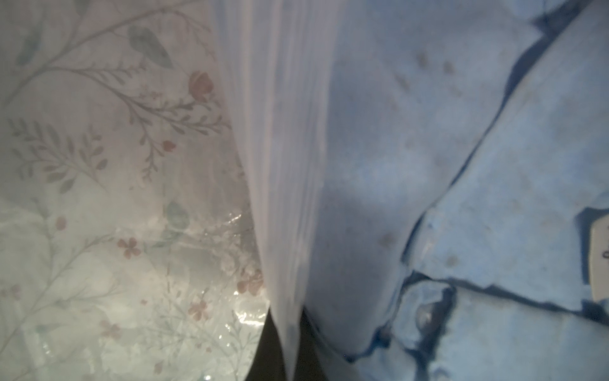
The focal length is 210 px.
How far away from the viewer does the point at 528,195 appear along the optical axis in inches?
3.53

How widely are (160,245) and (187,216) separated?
2.3cm

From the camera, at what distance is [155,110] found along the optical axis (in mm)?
100

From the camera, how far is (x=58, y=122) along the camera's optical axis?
105 mm

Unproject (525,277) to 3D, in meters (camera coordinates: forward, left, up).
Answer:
(0.097, -0.108, -0.038)

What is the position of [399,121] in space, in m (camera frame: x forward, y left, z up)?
(0.092, -0.047, 0.027)

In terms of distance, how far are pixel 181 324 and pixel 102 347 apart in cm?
5.7

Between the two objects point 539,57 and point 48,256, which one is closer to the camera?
point 539,57

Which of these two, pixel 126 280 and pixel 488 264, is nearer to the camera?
pixel 488 264

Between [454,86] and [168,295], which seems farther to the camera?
[168,295]

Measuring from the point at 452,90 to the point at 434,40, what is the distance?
20 millimetres

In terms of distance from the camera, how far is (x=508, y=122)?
88 millimetres

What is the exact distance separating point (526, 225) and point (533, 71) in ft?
0.196

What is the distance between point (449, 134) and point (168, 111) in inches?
4.92

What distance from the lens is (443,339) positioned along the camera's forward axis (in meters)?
0.101

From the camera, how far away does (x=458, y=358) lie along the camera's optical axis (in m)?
0.102

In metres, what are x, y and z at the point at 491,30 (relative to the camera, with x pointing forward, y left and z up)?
(0.083, -0.080, 0.058)

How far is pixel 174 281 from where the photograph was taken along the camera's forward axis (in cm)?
11.7

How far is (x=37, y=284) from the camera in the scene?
12.6 centimetres

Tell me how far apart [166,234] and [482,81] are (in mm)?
159

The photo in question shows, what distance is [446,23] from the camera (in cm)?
8.4
